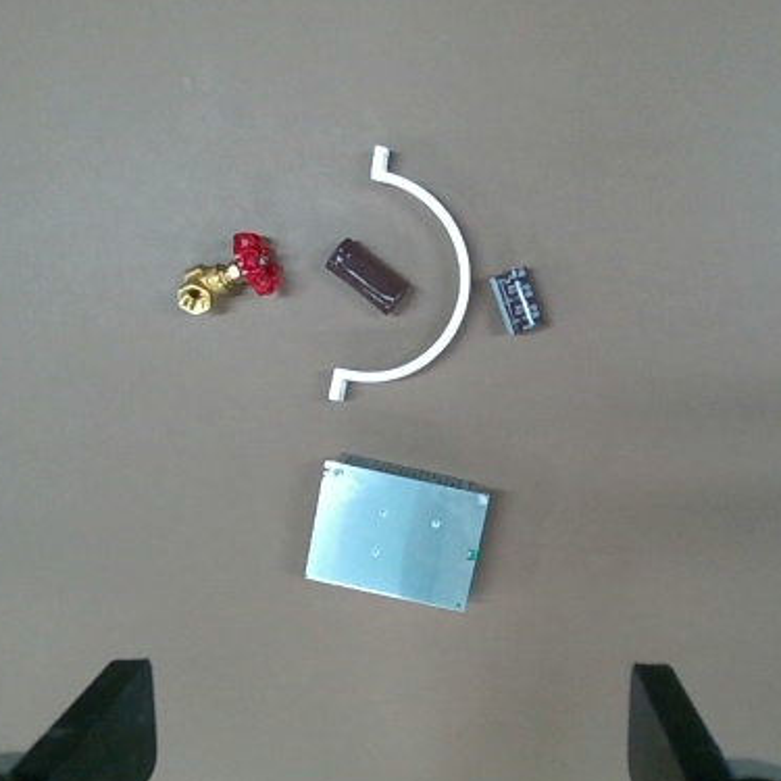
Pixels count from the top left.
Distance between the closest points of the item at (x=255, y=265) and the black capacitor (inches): 1.4 inches
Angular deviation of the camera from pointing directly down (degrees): 10 degrees
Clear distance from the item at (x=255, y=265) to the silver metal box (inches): 5.4 inches
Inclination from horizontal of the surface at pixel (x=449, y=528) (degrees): 0 degrees
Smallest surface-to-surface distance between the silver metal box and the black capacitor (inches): 4.4 inches
